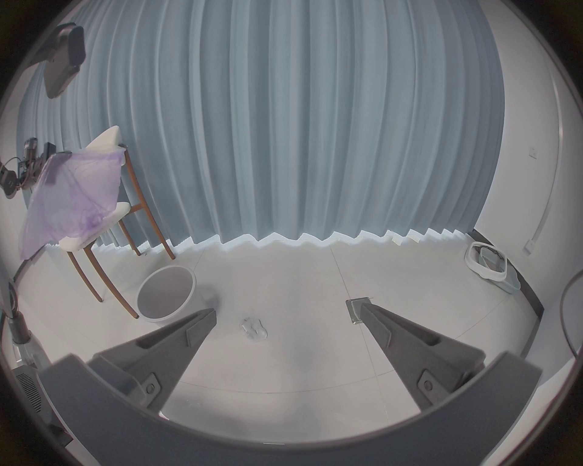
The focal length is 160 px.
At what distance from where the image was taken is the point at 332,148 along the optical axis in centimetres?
65.4

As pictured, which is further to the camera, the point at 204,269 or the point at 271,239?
the point at 271,239

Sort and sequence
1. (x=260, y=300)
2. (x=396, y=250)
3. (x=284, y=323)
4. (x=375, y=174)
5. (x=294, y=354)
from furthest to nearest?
(x=396, y=250) → (x=375, y=174) → (x=260, y=300) → (x=284, y=323) → (x=294, y=354)

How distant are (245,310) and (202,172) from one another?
732mm

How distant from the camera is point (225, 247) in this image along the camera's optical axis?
0.944 m

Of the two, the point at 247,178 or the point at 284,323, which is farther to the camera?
the point at 247,178

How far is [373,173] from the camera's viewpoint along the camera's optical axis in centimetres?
73.3

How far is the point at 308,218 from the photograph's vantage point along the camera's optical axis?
35.42 inches

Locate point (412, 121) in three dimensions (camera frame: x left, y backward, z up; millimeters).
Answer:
(-604, -547, 558)

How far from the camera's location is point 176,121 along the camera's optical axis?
21.46 inches

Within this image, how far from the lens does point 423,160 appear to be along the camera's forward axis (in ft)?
2.150

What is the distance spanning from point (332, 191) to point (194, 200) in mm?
762

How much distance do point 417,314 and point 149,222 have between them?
156.6 centimetres

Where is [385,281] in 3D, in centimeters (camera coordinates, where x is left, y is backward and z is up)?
(-47.8, -70.2, -24.2)

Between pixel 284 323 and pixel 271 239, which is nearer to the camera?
pixel 284 323

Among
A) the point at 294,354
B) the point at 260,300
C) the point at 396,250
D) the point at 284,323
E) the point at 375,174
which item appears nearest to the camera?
the point at 294,354

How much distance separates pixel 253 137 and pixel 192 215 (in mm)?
554

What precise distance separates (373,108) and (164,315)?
1250mm

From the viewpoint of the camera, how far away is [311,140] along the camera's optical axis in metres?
0.668

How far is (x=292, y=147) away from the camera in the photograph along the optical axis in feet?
2.131

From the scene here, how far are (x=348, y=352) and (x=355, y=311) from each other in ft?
0.588

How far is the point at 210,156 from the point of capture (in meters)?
0.644

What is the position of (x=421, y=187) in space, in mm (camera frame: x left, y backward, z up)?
(-784, -747, 273)
